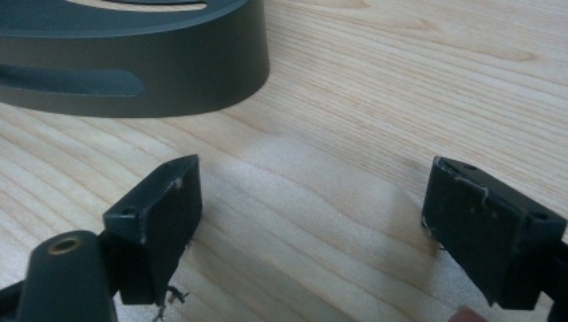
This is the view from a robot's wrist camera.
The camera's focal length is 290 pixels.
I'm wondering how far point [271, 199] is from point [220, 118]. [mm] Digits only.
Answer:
59
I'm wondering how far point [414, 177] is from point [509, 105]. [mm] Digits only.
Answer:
74
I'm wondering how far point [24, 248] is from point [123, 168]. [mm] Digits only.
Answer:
58
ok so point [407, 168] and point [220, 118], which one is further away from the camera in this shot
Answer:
point [220, 118]
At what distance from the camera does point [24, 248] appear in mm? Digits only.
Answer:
141
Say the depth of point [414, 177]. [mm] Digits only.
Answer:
145
